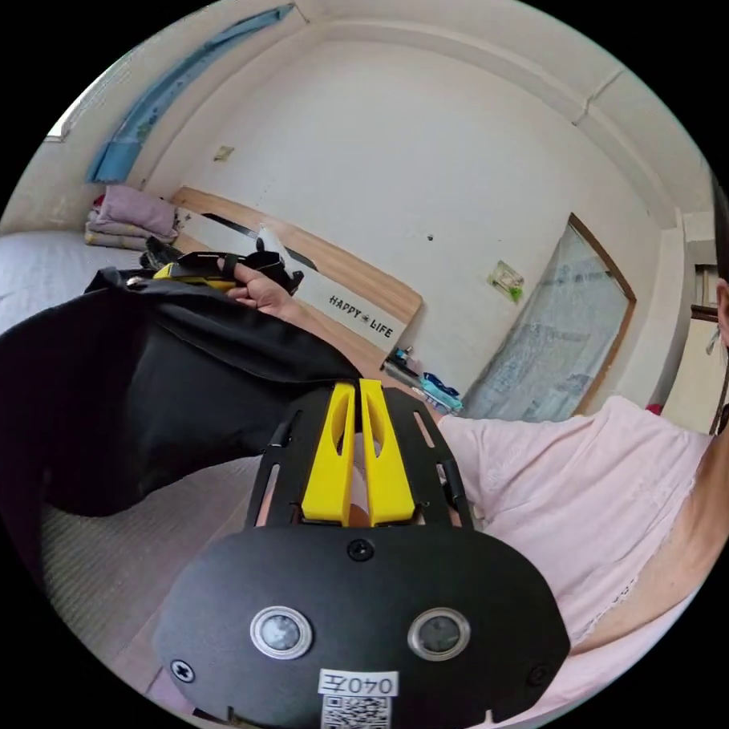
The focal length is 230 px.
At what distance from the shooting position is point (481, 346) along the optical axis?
138.4 centimetres

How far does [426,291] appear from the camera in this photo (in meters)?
1.351

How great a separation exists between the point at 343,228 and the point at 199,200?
4.697 feet

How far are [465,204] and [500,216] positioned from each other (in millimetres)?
270

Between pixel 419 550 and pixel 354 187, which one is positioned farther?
pixel 354 187

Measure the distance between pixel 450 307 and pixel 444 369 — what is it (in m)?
0.400

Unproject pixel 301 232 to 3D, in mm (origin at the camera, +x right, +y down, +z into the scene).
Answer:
(-424, -880, 1333)

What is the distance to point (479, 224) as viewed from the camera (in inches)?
49.63

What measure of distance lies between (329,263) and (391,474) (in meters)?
1.463

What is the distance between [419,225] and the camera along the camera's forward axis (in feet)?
4.253

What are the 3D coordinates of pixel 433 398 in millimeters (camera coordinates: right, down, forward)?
(423, 209, 1334)

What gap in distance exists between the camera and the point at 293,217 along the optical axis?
1.330 metres

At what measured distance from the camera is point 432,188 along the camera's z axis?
4.086ft

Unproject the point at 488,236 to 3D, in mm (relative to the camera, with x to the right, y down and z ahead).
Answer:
(842, -888, 1270)

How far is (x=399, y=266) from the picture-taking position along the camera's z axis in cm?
133.9

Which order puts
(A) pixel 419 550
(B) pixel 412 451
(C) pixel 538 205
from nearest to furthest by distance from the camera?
(A) pixel 419 550 < (B) pixel 412 451 < (C) pixel 538 205

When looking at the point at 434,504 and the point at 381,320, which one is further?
the point at 381,320

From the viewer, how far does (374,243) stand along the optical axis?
132.9 centimetres

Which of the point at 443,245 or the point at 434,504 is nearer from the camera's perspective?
the point at 434,504

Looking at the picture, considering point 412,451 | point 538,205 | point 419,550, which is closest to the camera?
point 419,550

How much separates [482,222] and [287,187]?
1.408 meters

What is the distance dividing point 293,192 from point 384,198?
65.6 centimetres

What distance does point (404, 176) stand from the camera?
1.247 meters
